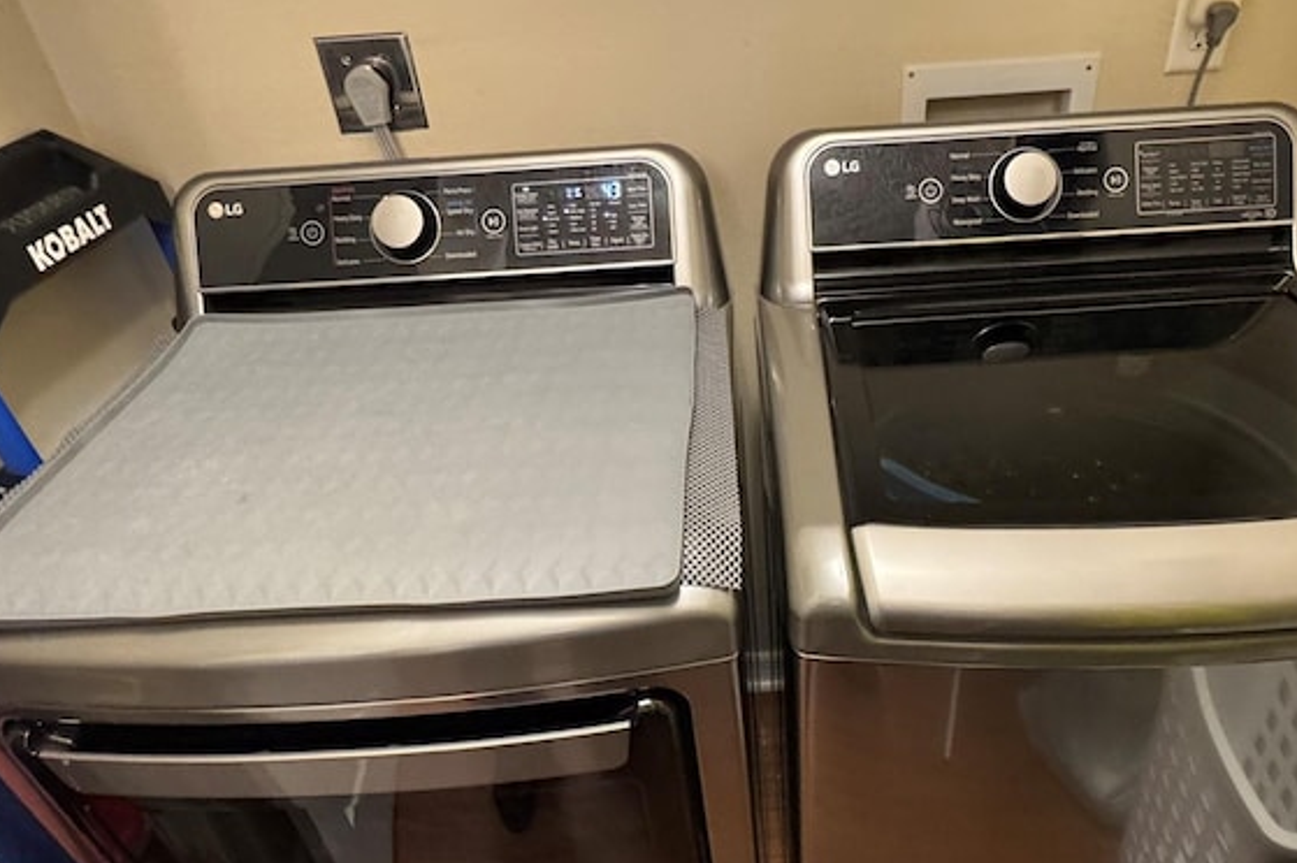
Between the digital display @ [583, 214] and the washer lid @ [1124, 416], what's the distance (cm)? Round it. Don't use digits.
Sixty-seven centimetres.
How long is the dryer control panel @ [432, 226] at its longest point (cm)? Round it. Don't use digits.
Fifty-six centimetres.
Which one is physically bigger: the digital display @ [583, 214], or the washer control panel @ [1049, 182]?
The washer control panel.
